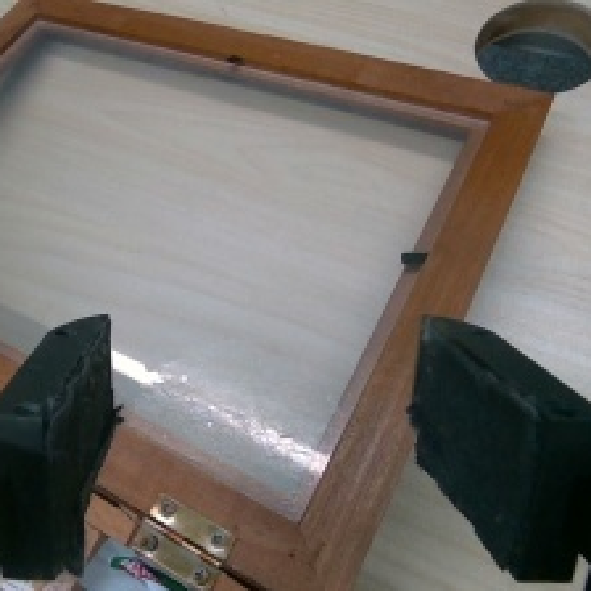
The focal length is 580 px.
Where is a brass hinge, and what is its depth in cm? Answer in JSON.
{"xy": [180, 539], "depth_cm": 14.9}
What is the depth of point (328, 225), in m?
0.228
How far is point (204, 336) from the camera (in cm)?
22.4
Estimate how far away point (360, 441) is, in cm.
15.6
